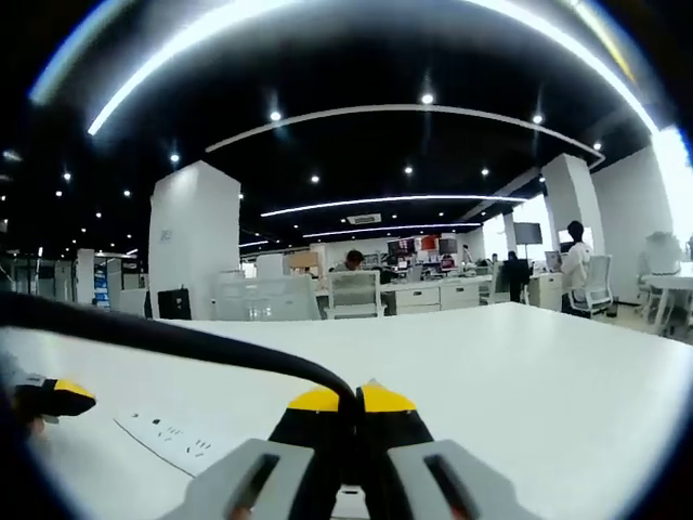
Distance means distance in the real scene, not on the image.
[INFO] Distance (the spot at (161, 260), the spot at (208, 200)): 1.01 m
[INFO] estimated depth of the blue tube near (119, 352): not in this picture
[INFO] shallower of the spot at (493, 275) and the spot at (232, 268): the spot at (493, 275)
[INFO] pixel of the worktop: (521, 379)
